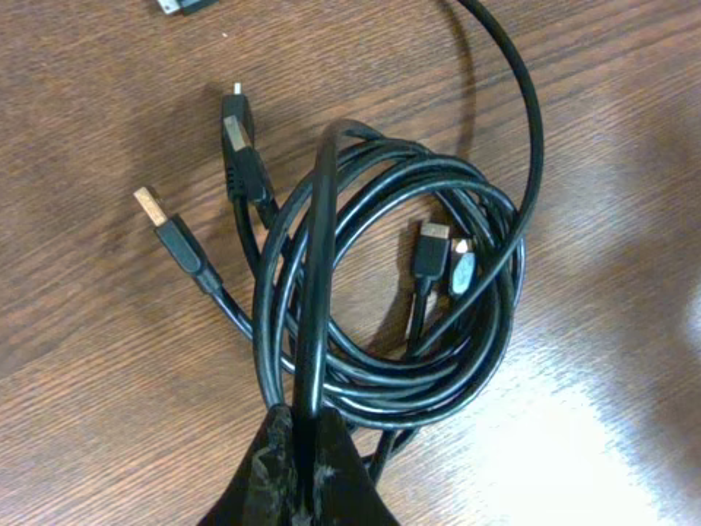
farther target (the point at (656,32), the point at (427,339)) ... the point at (656,32)
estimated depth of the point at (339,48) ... 21.7cm
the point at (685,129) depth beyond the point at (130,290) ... 7.9cm
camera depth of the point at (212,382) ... 20.3cm
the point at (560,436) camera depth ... 25.3cm
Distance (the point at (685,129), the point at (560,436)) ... 18.0cm
